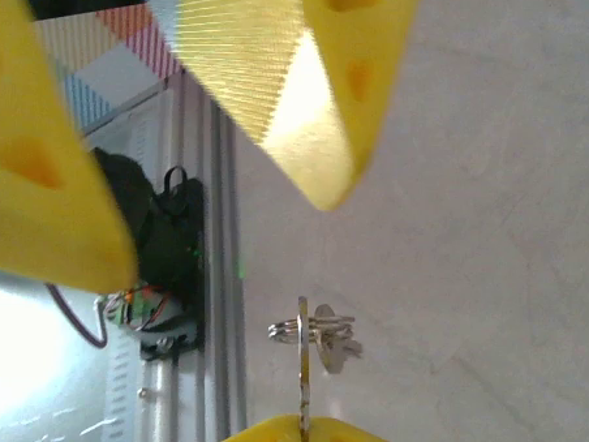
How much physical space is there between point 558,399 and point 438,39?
1.125 ft

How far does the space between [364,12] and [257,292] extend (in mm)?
391

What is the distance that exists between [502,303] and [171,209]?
349 mm

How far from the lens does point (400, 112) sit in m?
0.47

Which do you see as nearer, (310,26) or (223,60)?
(310,26)

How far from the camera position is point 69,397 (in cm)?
51.2

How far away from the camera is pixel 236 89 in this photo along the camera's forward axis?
9.9cm

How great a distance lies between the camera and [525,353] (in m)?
0.32

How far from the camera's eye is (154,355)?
470 millimetres

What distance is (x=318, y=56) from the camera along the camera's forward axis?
2.82 inches

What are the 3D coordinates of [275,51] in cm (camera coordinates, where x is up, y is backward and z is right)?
(2.6, -8.1, -0.3)

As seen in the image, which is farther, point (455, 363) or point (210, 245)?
point (210, 245)

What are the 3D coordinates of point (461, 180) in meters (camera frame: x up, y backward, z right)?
(0.032, -0.407, 0.132)

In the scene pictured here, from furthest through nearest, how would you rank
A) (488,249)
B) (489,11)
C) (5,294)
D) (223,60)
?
(5,294), (489,11), (488,249), (223,60)

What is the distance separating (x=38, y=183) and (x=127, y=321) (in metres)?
0.48

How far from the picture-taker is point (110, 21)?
0.65 m

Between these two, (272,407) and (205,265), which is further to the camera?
(205,265)

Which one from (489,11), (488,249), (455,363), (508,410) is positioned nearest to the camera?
(508,410)

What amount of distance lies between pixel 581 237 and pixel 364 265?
0.16 metres

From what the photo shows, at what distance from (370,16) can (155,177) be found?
0.57 metres

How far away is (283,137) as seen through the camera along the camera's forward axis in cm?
8.9

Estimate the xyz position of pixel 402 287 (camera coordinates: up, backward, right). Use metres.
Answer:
(-0.051, -0.387, 0.082)

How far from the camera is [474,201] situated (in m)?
0.39
